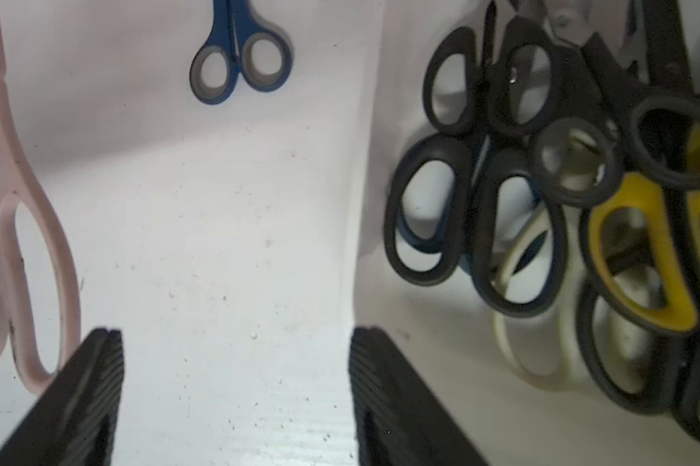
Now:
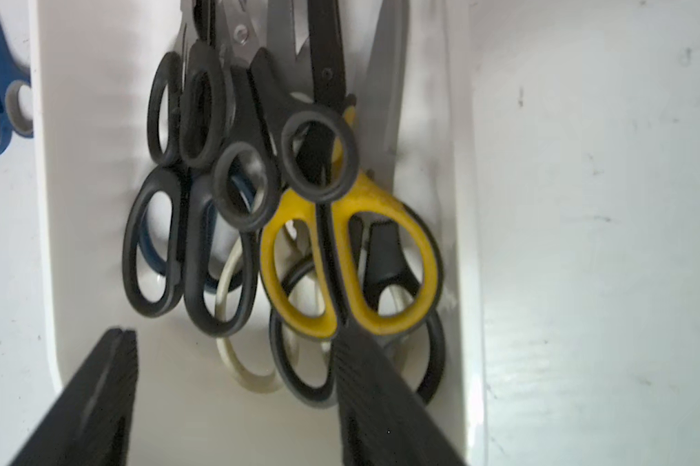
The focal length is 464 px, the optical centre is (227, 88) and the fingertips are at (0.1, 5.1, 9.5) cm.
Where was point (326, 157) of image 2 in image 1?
[677, 147]
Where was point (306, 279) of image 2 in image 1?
[630, 272]
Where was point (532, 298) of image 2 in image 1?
out of view
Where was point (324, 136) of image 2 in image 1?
[675, 126]
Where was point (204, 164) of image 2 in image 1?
[523, 134]
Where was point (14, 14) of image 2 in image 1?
out of view
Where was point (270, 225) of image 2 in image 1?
[603, 206]
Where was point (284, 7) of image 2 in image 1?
[614, 2]
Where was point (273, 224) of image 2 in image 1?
[607, 205]
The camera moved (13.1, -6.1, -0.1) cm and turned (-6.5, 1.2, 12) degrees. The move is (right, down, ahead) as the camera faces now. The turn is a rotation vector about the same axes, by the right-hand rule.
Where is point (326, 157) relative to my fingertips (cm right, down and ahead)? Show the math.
Same point in image 1: (677, 147)
Lens distortion: small
Without the rotation = (677, 147) rotated by (6.5, -1.2, -12) degrees = (657, 2)
Disparity in x = 657 - 326 = 331 px
Pixels from centre = 657 - 227 = 430 px
Depth = (focal length * move right - pixels from centre * move ahead) / disparity = (464 * 13.1 - 430 * (-0.1)) / 331 = (6078.4 - (-43)) / 331 = 6121.4 / 331 = 18.5 cm
Right of the camera: about 3.9 cm
Down from the camera: about 2.6 cm
Offset = (right, down, depth) - fingertips = (3.9, 2.6, 18.5) - (0.1, 5.1, 9.5) = (3.8, -2.5, 9.0) cm
Would closing now pinch that exact spot? no
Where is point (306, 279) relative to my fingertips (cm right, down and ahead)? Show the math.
Same point in image 1: (630, 272)
Lens distortion: small
Without the rotation = (630, 272) rotated by (6.5, -1.2, -12) degrees = (625, 130)
Disparity in x = 625 - 306 = 319 px
Pixels from centre = 625 - 227 = 398 px
Depth = (focal length * move right - pixels from centre * move ahead) / disparity = (464 * 13.1 - 398 * (-0.1)) / 319 = (6078.4 - (-39.8)) / 319 = 6118.2 / 319 = 19.2 cm
Right of the camera: about 3.3 cm
Down from the camera: about 7.4 cm
Offset = (right, down, depth) - fingertips = (3.3, 7.4, 19.2) - (0.1, 5.1, 9.5) = (3.2, 2.3, 9.7) cm
Would closing now pinch that exact spot? no
